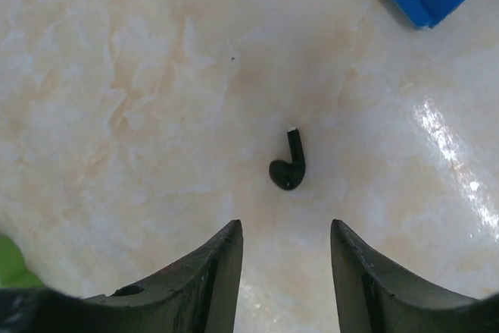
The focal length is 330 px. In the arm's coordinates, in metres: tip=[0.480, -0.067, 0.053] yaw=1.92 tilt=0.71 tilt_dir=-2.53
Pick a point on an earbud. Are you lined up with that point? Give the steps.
Earbud: at (285, 172)
Where the gripper would land if it went straight down: (299, 208)
Gap right in the picture ≈ -0.008 m
Gap up in the picture ≈ 0.020 m
Picture right, in the arm's axes = (cos(yaw), sin(yaw)) = (cos(1.92), sin(1.92)) = (-0.342, 0.940)
Picture up, in the arm's axes = (-sin(yaw), cos(yaw)) = (-0.940, -0.342)
Move = gap right × picture right + gap up × picture up = -0.008 × (-0.342, 0.940) + 0.020 × (-0.940, -0.342) = (-0.016, -0.014) m
Goal = tip + move = (0.480, -0.067) + (-0.016, -0.014) = (0.464, -0.081) m
Length of the move = √((-0.016)² + (-0.014)²) = 0.021 m
Lined up (within 0.02 m)? 0.021 ≥ 0.02, so no
